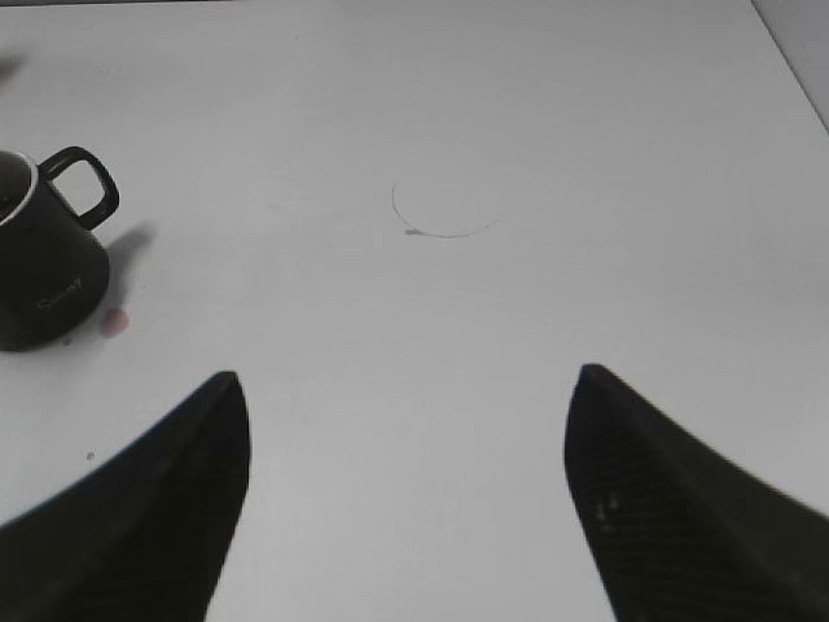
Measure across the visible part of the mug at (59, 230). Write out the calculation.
True span ~ 11.2 cm
Edge pixels: (59, 150), (59, 338)
Span in the image = 338 - 150 = 188 px
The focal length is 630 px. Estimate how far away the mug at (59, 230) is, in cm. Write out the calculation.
Distance = focal length * true span / span in the image = 630 * 11.2 / 188 = 37.5 cm
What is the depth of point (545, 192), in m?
0.450
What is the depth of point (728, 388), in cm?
35.2
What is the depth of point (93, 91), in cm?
54.5
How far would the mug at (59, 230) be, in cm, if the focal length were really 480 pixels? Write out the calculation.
Distance = focal length * true span / span in the image = 480 * 11.2 / 188 = 28.6 cm
